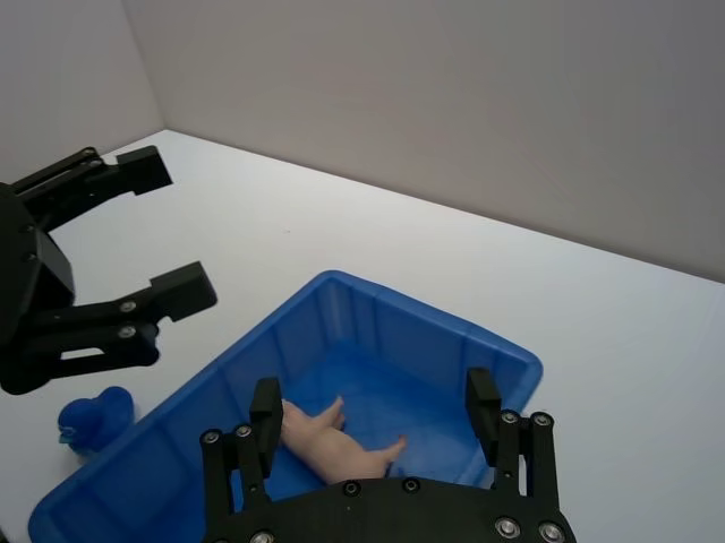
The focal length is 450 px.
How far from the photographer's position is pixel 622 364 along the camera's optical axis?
34.8cm

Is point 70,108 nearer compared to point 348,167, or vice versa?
point 348,167

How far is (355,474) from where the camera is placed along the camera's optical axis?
0.268m

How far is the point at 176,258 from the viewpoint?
1.705 feet

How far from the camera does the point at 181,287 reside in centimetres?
15.3

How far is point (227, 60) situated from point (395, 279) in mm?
448

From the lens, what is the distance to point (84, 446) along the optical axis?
0.311m

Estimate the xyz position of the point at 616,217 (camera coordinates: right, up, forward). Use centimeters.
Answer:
(25.5, 5.4, 44.0)

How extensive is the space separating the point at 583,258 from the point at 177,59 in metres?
0.687

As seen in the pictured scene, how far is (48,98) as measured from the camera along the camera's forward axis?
693 millimetres

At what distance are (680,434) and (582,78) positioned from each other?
29.9cm

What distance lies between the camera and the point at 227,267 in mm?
498

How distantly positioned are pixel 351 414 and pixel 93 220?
48.4 centimetres

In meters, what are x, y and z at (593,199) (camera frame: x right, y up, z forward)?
(0.233, 0.073, 0.445)

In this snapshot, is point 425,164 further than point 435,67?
Yes

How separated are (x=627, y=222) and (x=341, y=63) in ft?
1.201

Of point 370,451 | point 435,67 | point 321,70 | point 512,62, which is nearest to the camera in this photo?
point 370,451

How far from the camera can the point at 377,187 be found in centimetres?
61.1

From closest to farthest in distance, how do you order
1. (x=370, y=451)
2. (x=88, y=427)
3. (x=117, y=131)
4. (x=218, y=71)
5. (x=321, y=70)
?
(x=370, y=451), (x=88, y=427), (x=321, y=70), (x=218, y=71), (x=117, y=131)

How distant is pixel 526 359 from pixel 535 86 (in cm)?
28.2

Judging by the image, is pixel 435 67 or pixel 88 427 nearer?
pixel 88 427

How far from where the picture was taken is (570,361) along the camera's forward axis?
35.6 cm

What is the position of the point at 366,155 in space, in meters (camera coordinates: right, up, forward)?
(0.008, 0.156, 0.597)
